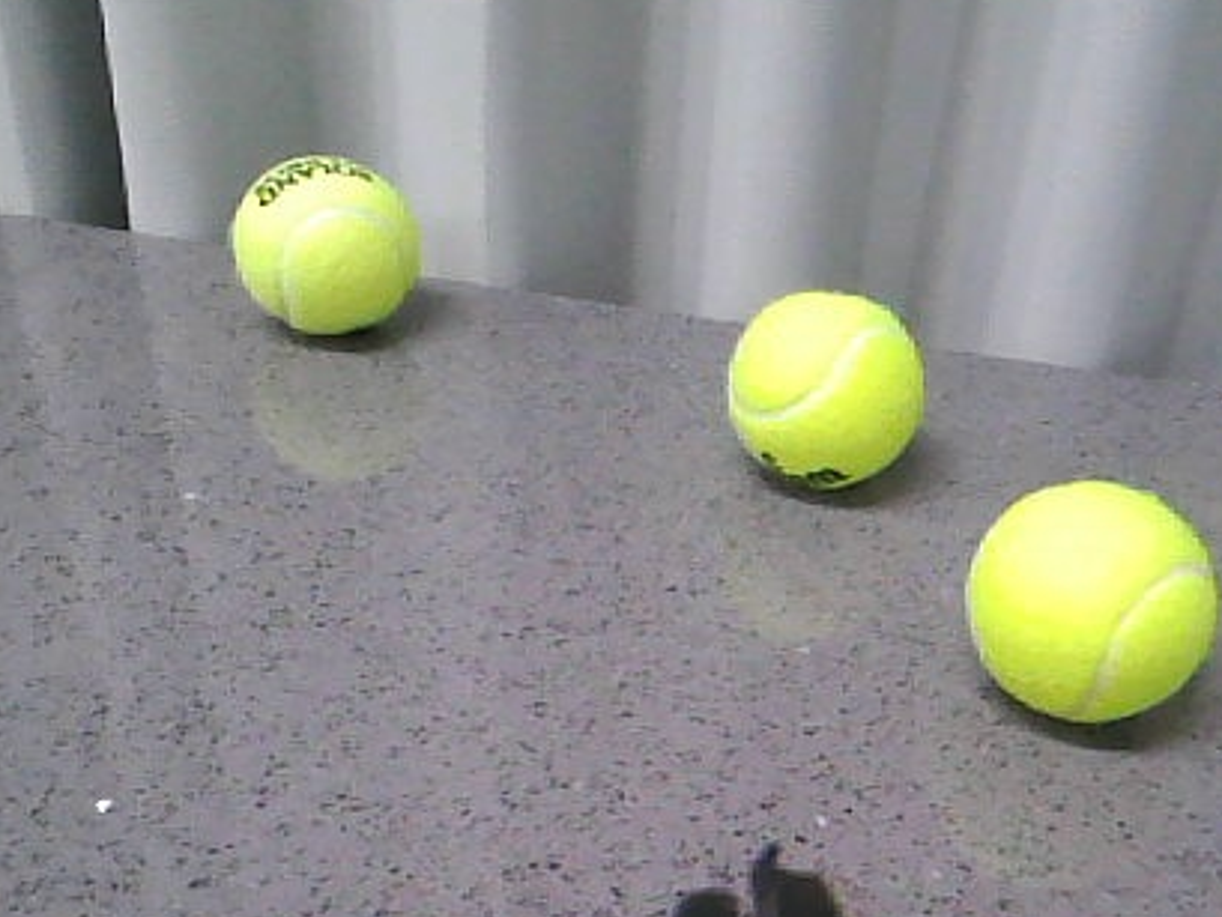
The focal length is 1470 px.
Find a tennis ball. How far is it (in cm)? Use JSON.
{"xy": [1092, 580], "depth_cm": 38.4}
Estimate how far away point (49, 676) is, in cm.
39.3
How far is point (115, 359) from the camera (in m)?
0.545
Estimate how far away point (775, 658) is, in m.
0.429
